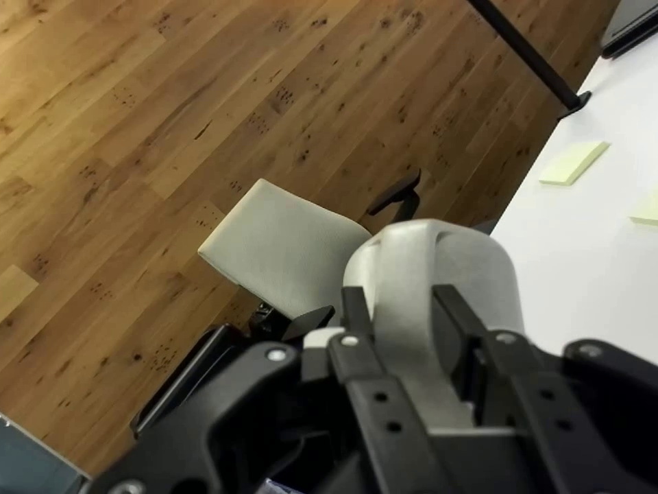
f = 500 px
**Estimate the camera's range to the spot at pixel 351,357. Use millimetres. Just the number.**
119

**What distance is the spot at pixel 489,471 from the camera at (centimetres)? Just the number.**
8.7

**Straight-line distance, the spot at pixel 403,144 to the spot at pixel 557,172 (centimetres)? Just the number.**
128.3

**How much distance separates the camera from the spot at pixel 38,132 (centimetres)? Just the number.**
147.0

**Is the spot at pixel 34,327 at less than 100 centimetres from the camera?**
No

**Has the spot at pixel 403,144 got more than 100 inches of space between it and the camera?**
No

